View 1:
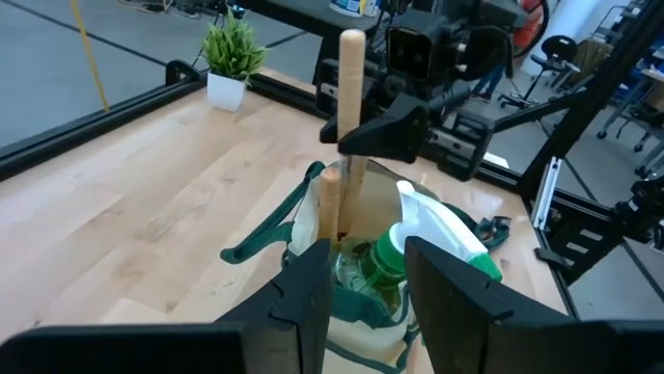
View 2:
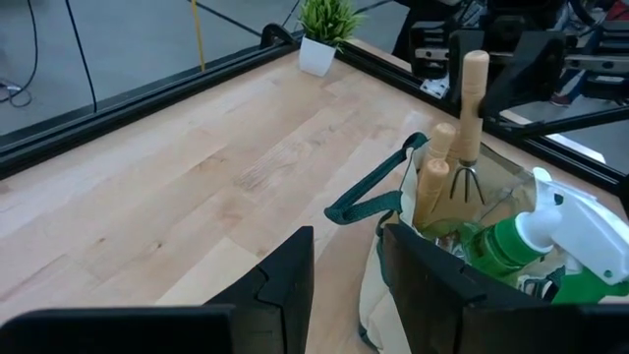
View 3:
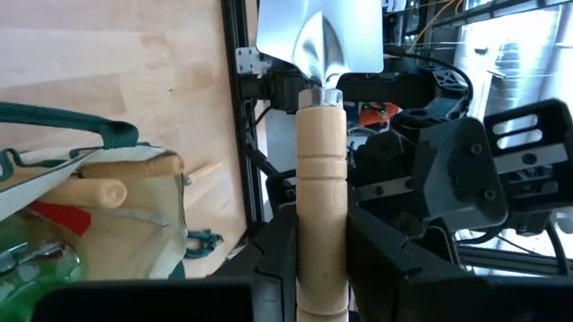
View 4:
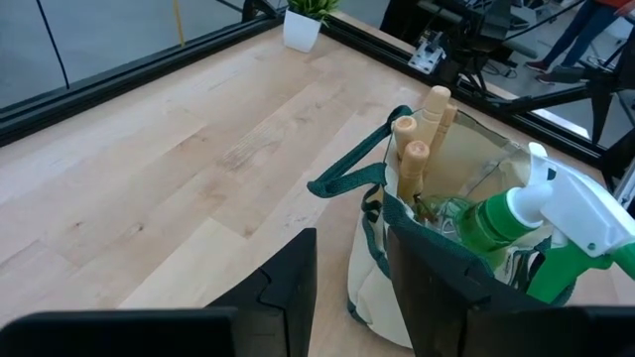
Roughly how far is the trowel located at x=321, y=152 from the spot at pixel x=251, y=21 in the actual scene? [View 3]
Just about 666 mm.
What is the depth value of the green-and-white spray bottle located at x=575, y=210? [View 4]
167 mm from the camera.
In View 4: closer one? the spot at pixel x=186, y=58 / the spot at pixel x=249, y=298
Should be the spot at pixel x=249, y=298.
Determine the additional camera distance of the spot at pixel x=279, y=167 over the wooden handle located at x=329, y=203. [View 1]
Around 282 mm, I think.
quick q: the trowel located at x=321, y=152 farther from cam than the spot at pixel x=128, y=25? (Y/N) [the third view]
N
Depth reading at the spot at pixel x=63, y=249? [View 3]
Somewhere near 188 mm.
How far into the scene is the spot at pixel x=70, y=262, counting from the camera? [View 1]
326 mm or so.
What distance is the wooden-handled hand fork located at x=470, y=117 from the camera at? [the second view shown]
About 246 mm.
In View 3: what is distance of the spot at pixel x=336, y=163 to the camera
It's 96 mm away.
